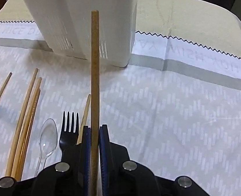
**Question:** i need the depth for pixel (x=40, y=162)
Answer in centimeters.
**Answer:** roughly 21.3 cm

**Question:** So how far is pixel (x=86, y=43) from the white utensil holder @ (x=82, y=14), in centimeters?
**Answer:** roughly 5.5 cm

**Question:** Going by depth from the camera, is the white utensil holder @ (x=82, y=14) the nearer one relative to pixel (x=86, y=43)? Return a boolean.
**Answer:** true

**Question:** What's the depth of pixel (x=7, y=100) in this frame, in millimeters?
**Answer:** roughly 250 mm

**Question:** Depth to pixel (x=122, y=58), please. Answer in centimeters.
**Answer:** roughly 24.7 cm

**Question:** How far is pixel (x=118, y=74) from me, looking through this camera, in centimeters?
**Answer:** roughly 26.7 cm

